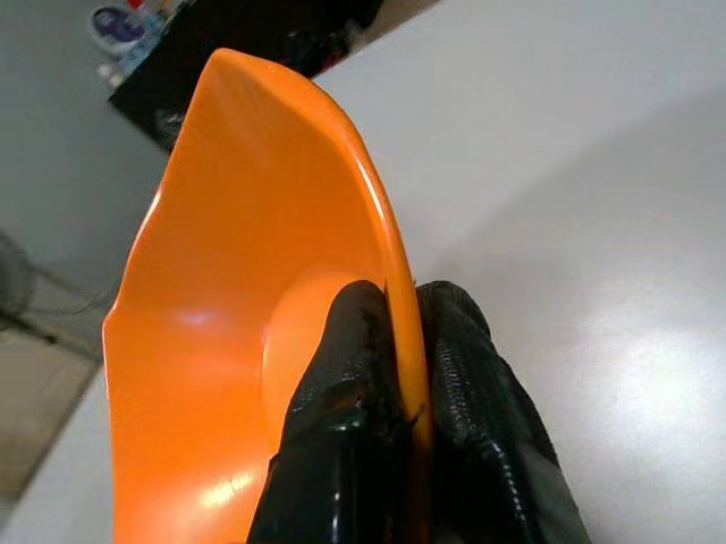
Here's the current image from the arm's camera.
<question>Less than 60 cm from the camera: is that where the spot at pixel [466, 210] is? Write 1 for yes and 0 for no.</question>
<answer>1</answer>
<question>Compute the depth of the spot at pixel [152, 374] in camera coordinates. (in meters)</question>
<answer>~0.203 m</answer>
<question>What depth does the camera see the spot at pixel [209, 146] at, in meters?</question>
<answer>~0.155 m</answer>
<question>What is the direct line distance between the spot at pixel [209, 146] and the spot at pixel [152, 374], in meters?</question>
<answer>~0.108 m</answer>
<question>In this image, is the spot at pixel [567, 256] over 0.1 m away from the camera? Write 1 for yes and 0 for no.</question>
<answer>1</answer>
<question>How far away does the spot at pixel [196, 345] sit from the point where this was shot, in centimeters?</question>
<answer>~20.7 cm</answer>
